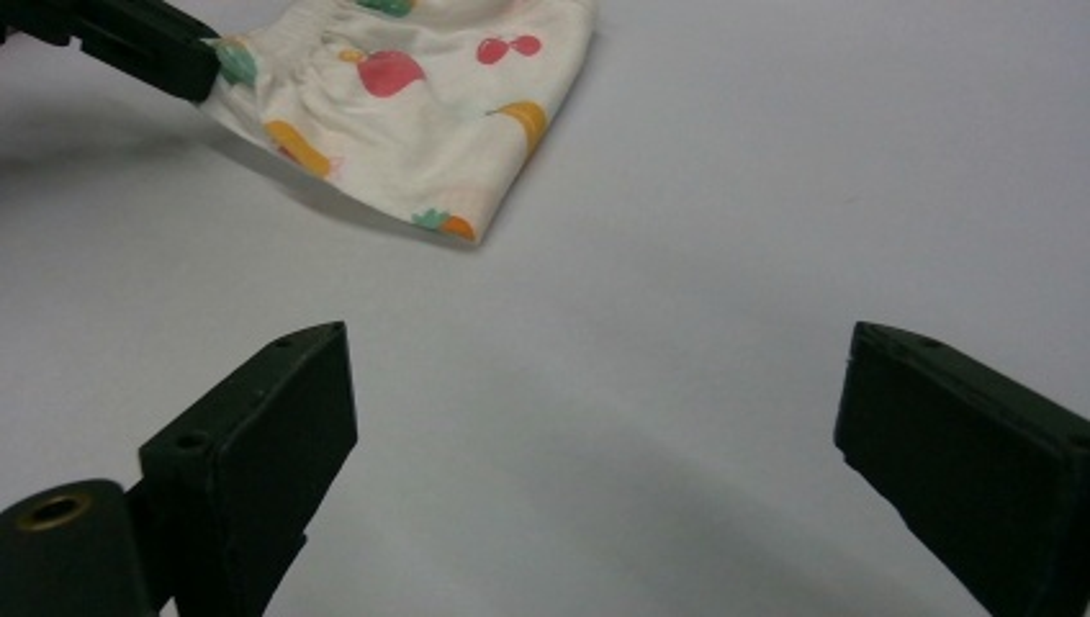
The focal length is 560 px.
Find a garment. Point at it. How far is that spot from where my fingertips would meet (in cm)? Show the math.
Where the fingertips would meet: pixel (588, 340), depth ≈ 11.2 cm
Garment: pixel (425, 88), depth ≈ 21.7 cm
Forward = object depth − fingertip depth = 21.7 − 11.2 = 10.5 cm
Right of the fingertips ≈ -5.5 cm
Down from the fingertips ≈ -9.2 cm
Distance = √(forward² + right² + down²) = √(10.5² + (-5.5)² + (-9.2)²) = 15.0 cm
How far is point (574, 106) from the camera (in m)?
0.23
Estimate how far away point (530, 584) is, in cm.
12.2
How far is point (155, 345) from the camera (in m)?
0.17
